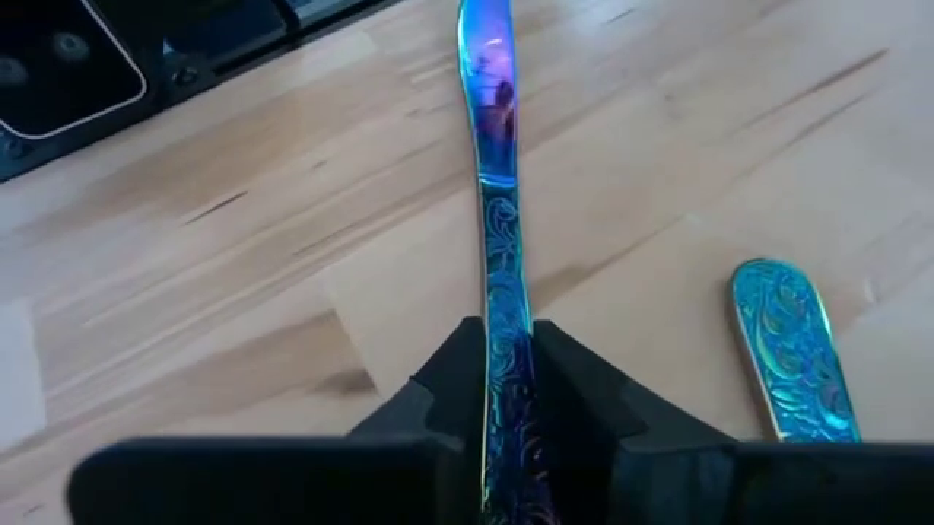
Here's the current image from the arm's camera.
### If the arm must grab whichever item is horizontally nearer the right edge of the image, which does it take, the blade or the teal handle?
The teal handle

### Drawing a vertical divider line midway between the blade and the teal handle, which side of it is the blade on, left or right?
Left

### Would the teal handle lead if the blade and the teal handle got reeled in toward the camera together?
Yes

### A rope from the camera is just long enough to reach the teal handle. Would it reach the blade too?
No

